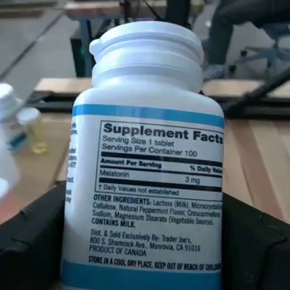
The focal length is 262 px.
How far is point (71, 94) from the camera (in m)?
0.732
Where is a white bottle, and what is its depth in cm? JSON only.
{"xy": [147, 153], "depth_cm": 6.8}
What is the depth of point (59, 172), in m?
0.329
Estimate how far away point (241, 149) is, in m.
0.538
